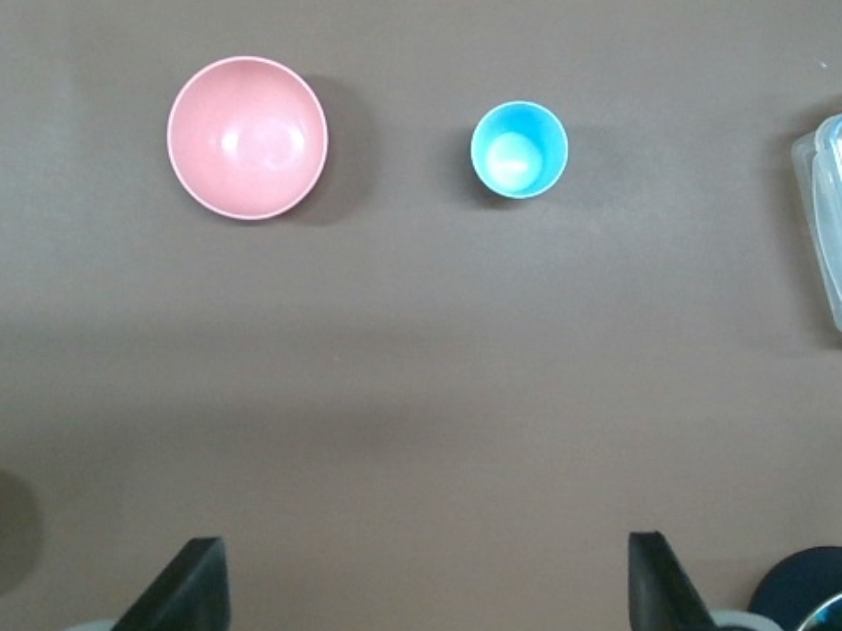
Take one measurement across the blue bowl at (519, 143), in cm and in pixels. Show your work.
Actual size ~ 8.1 cm
Opposite edges: (519, 102), (519, 197)
Size in pixels = 197 - 102 = 95 px
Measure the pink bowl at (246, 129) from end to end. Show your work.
Actual size ~ 13.7 cm
Opposite edges: (246, 57), (246, 218)
Size in pixels = 218 - 57 = 161 px
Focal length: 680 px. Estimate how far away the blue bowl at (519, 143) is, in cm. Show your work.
Depth = focal length * actual size / size in pixels = 680 * 8.1 / 95 = 58.0 cm
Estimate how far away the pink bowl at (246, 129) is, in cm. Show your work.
Depth = focal length * actual size / size in pixels = 680 * 13.7 / 161 = 57.9 cm
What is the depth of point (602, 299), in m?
0.62
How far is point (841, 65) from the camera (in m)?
0.61
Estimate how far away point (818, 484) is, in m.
0.64
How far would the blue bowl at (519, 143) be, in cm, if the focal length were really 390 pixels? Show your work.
Depth = focal length * actual size / size in pixels = 390 * 8.1 / 95 = 33.3 cm
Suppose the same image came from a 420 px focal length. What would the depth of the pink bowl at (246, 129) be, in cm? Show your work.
Depth = focal length * actual size / size in pixels = 420 * 13.7 / 161 = 35.7 cm
